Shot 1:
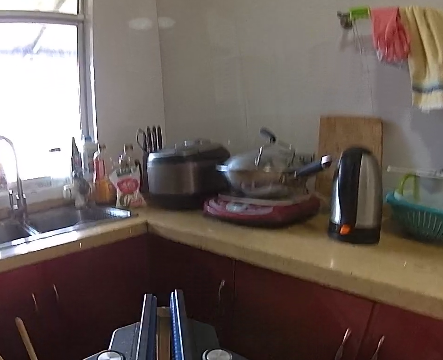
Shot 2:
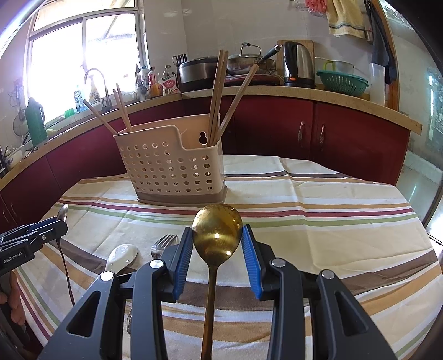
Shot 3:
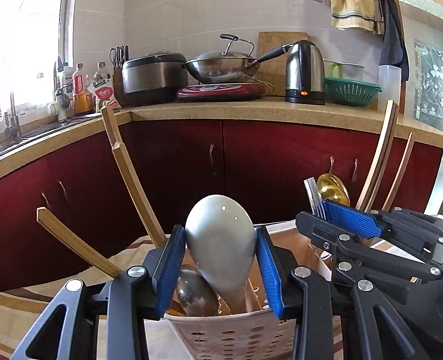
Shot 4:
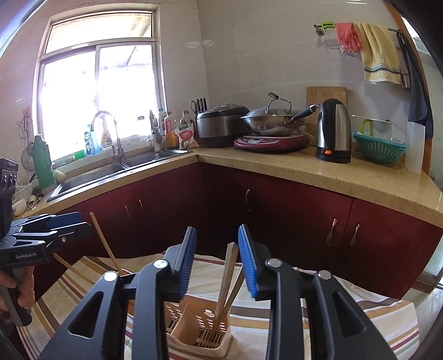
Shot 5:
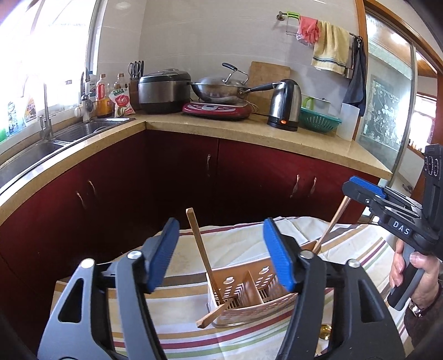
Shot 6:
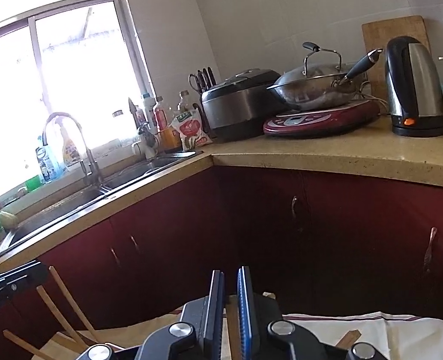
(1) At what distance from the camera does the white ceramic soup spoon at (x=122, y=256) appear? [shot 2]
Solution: 198mm
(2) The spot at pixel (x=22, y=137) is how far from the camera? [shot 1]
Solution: 1155mm
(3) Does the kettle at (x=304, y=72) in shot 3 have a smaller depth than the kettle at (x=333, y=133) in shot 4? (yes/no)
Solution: no
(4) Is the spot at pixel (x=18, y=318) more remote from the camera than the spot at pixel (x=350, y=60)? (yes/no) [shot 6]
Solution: no
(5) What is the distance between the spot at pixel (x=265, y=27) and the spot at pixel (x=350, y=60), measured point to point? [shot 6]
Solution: 486mm
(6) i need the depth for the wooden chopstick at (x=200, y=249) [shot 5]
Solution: 155mm
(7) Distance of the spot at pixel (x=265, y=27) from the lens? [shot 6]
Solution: 1163mm
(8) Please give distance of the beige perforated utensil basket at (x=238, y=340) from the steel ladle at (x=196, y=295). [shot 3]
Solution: 53mm
